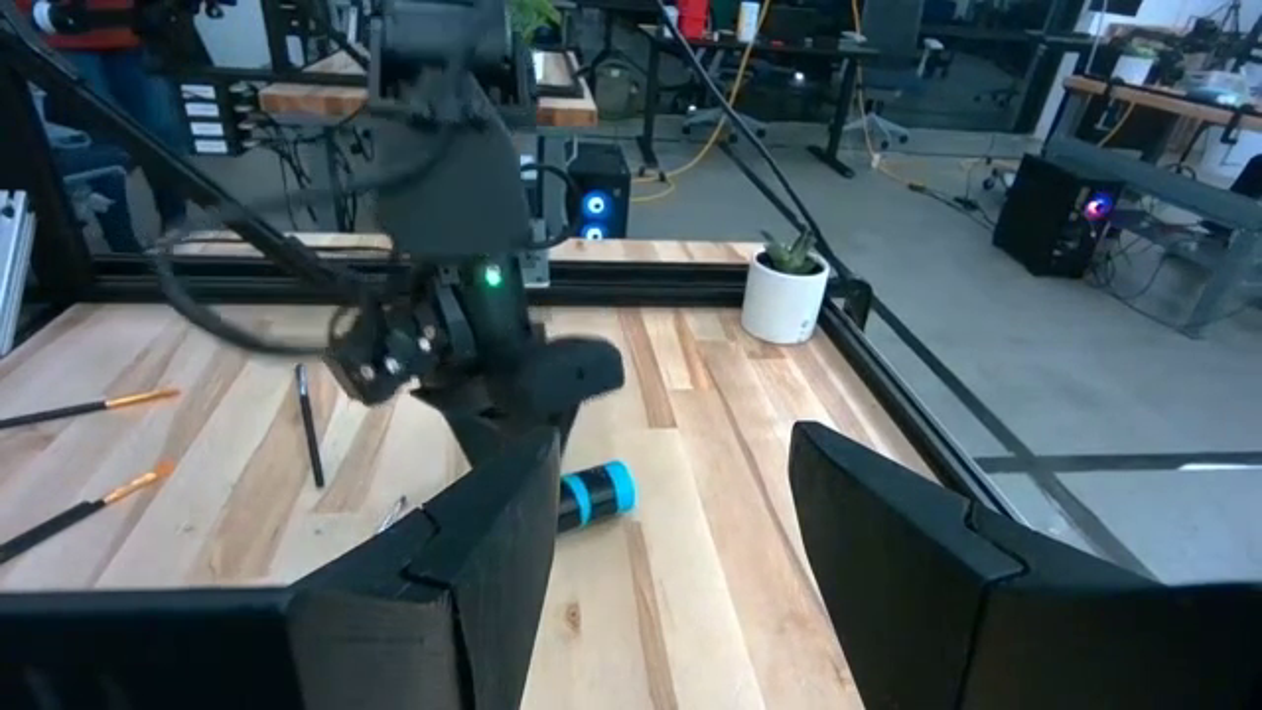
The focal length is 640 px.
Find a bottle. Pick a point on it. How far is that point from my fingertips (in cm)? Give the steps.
Where the fingertips would meet: at (688, 463), depth ≈ 10.9 cm
Bottle: at (590, 492), depth ≈ 39.7 cm
Ahead = object depth − fingertip depth = 39.7 − 10.9 = 28.8 cm
Right of the fingertips ≈ -3.3 cm
Down from the fingertips ≈ 6.7 cm
Straight-line distance = √(ahead² + right² + down²) = √(28.8² + (-3.3)² + 6.7²) = 29.8 cm
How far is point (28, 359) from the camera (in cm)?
51.8
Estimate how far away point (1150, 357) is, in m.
2.620
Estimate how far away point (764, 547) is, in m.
0.410
